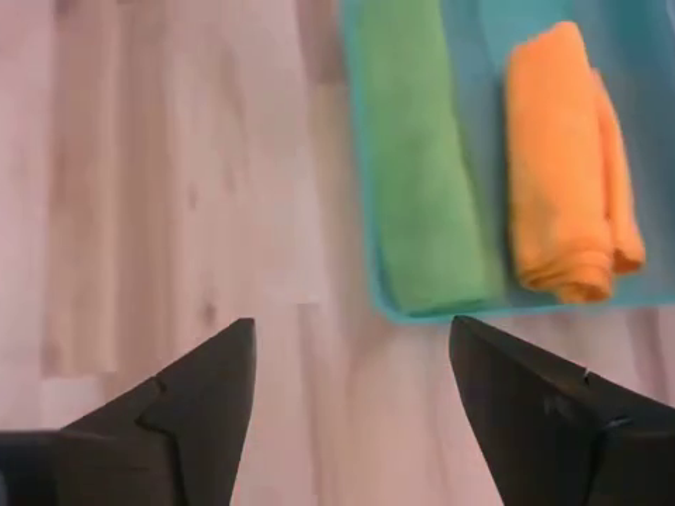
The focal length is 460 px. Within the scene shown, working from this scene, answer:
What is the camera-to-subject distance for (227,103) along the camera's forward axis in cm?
31.4

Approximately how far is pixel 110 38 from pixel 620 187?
350 mm

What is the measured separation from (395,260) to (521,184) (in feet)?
0.311

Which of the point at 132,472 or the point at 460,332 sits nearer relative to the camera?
the point at 132,472

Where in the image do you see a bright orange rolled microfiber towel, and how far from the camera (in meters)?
[564, 169], 0.262 meters

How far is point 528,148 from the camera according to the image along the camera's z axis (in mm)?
280

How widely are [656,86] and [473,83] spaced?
0.361 ft

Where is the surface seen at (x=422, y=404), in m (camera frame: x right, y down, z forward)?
(0.050, 0.089, 0.272)

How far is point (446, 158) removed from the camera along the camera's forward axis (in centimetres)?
26.3

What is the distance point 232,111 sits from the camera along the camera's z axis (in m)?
0.313

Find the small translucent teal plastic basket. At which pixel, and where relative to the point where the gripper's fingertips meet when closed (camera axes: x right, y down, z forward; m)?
(484, 58), offset (0.101, -0.158, 0.222)

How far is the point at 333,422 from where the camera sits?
26.6cm

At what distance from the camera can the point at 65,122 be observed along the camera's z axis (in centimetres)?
30.4

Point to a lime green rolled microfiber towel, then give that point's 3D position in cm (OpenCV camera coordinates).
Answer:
(421, 169), at (4.8, -4.8, 26.6)

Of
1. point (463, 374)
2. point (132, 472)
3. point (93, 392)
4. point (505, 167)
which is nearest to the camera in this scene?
point (132, 472)

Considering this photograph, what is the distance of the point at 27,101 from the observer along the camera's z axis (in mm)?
306

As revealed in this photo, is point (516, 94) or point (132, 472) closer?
point (132, 472)

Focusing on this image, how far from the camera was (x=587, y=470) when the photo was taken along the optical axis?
0.209 ft

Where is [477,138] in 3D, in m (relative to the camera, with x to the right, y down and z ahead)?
(0.093, -0.077, 0.313)

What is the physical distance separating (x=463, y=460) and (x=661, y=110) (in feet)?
0.812
